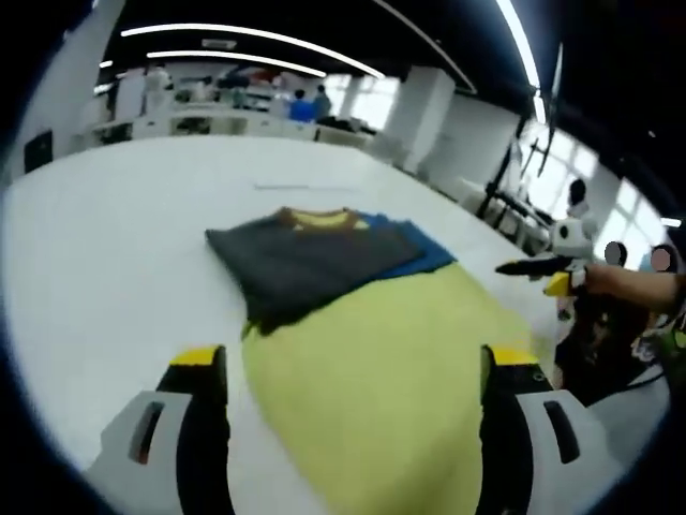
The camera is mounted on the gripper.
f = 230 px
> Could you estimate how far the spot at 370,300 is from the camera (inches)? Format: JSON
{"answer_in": 9.3}
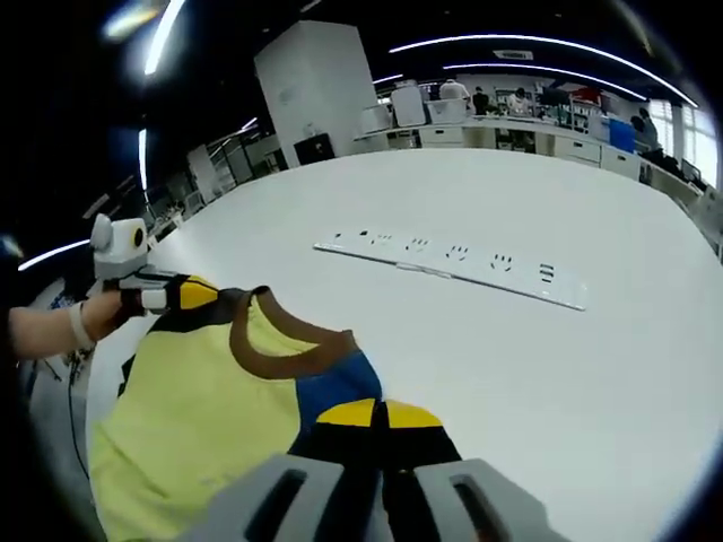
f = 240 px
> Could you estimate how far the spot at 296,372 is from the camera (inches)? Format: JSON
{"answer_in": 5.7}
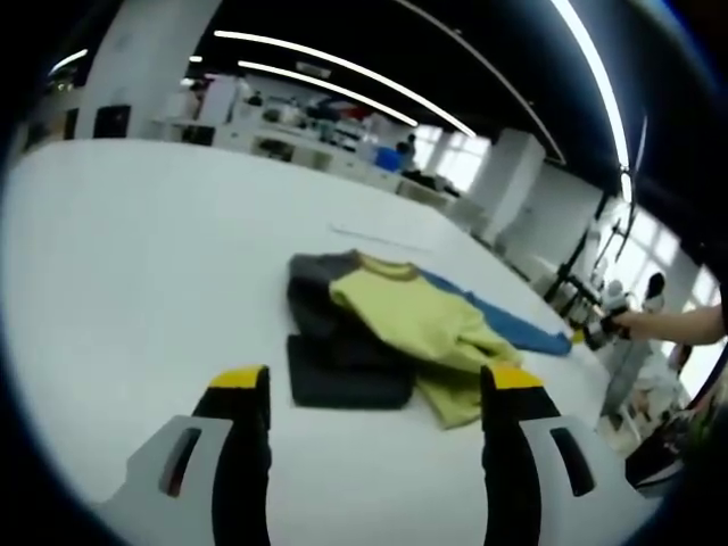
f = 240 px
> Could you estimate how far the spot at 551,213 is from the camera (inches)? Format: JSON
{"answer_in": 142.6}
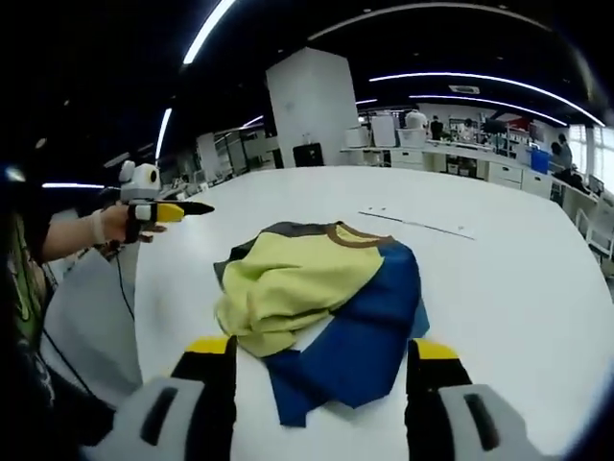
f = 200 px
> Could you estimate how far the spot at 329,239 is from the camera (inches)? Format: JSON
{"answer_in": 15.3}
